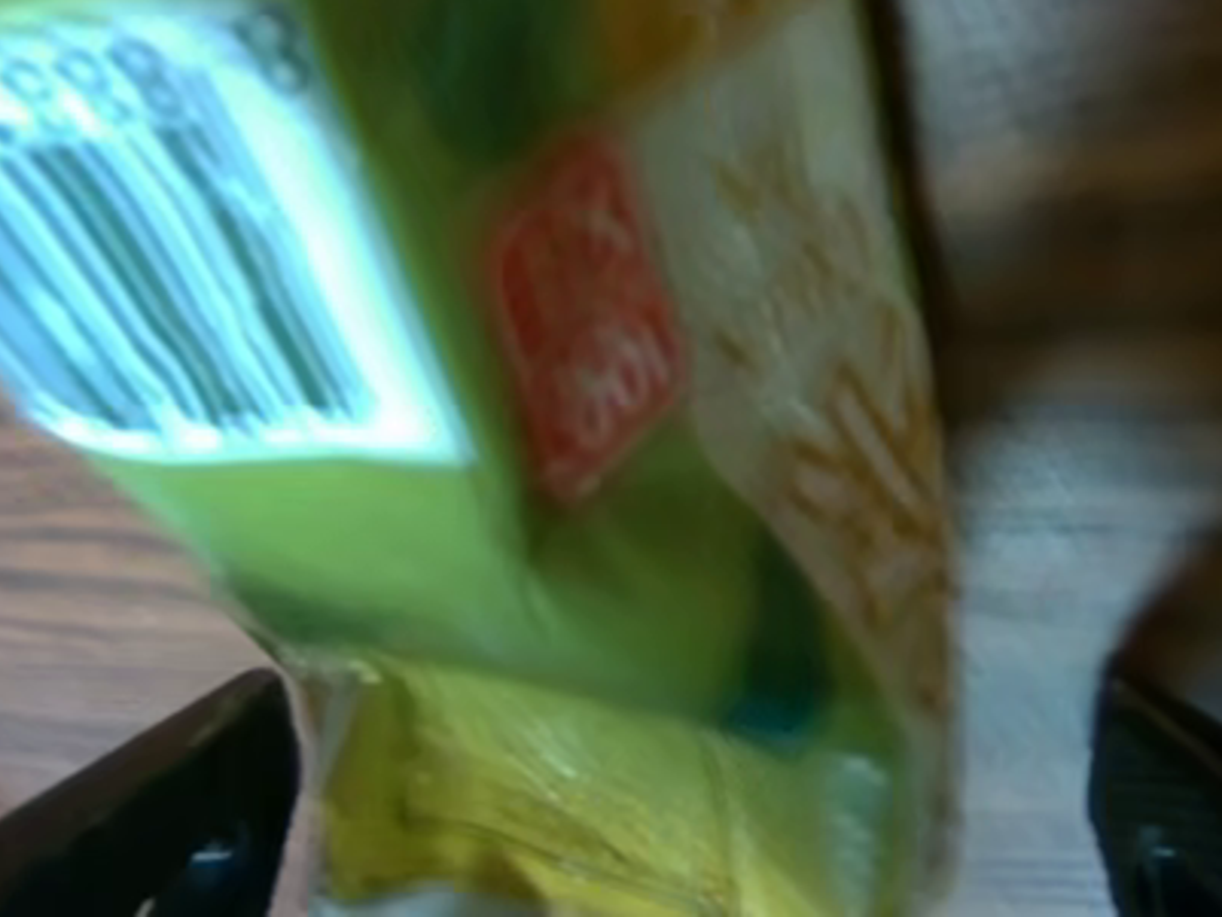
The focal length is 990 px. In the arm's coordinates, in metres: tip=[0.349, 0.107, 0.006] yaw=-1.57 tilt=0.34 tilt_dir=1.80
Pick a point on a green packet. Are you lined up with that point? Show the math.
Green packet: at (397, 153)
Where the gripper would land: (735, 620)
Error right in the image ≈ -0.007 m
Error up in the image ≈ 0.062 m
Image right, in the arm's axes = (cos(yaw), sin(yaw)) = (cos(-1.57), sin(-1.57)) = (0.001, -1.000)
Image up, in the arm's axes = (-sin(yaw), cos(yaw)) = (1.000, 0.001)
Move = error right × image right + error up × image up = -0.007 × (0.001, -1.000) + 0.062 × (1.000, 0.001) = (0.062, 0.007) m
Goal = tip + move = (0.349, 0.107) + (0.062, 0.007) = (0.411, 0.114) m
Length of the move = √(0.062² + 0.007²) = 0.062 m
Lined up (within 0.02 m)? 0.062 ≥ 0.02, so no
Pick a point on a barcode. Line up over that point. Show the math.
Barcode: at (59, 184)
Where the gripper would land: (735, 620)
Error right in the image ≈ -0.024 m
Error up in the image ≈ 0.060 m
Image right, in the arm's axes = (cos(yaw), sin(yaw)) = (cos(-1.57), sin(-1.57)) = (0.001, -1.000)
Image up, in the arm's axes = (-sin(yaw), cos(yaw)) = (1.000, 0.001)
Move = error right × image right + error up × image up = -0.024 × (0.001, -1.000) + 0.060 × (1.000, 0.001) = (0.060, 0.024) m
Goal = tip + move = (0.349, 0.107) + (0.060, 0.024) = (0.409, 0.131) m
Length of the move = √(0.060² + 0.024²) = 0.065 m
Lined up before the move (within 0.02 m)? 0.065 ≥ 0.02, so no
